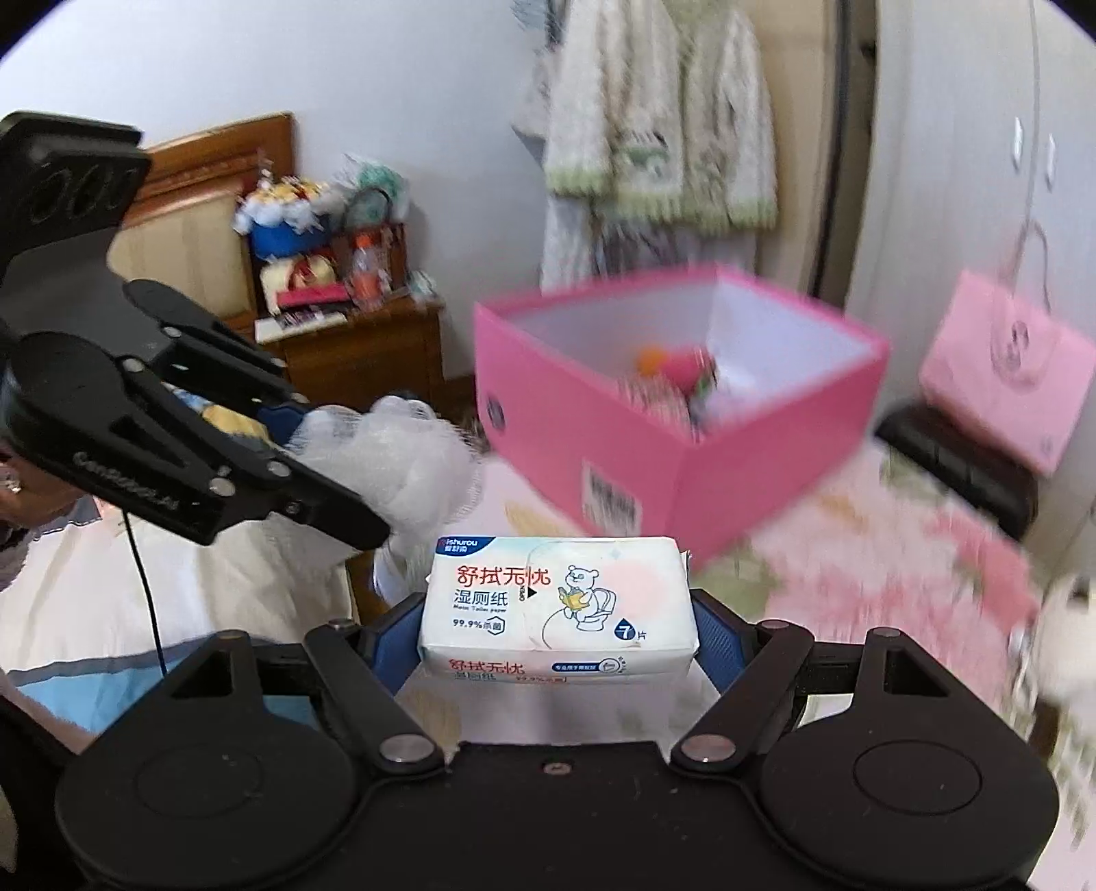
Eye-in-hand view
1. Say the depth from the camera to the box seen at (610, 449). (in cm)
The camera sees the box seen at (610, 449) at a depth of 27.0 centimeters.
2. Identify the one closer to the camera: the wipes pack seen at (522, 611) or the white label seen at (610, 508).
Depth-wise, of the wipes pack seen at (522, 611) and the white label seen at (610, 508), the nearer is the wipes pack.
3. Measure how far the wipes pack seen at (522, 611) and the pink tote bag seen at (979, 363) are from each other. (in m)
From the wipes pack seen at (522, 611) to the pink tote bag seen at (979, 363) it is 0.935 meters.
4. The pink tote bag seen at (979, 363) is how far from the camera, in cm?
From where the picture was taken, the pink tote bag seen at (979, 363) is about 63.8 centimeters away.
